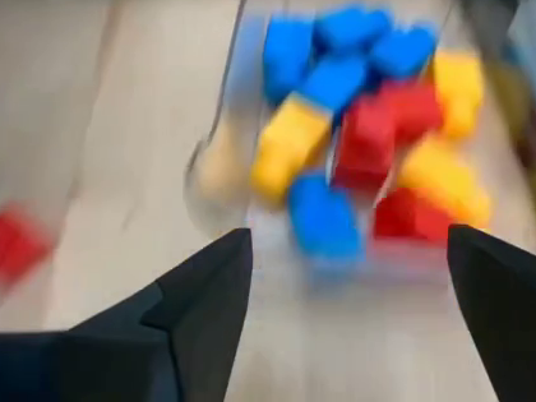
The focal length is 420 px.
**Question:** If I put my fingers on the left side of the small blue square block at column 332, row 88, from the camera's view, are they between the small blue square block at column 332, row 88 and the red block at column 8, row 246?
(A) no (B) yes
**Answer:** B

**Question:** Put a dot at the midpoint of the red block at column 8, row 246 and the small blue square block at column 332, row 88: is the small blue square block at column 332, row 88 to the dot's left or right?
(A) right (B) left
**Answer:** A

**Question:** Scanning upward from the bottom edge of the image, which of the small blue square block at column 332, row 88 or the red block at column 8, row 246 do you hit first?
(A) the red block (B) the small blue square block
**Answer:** A

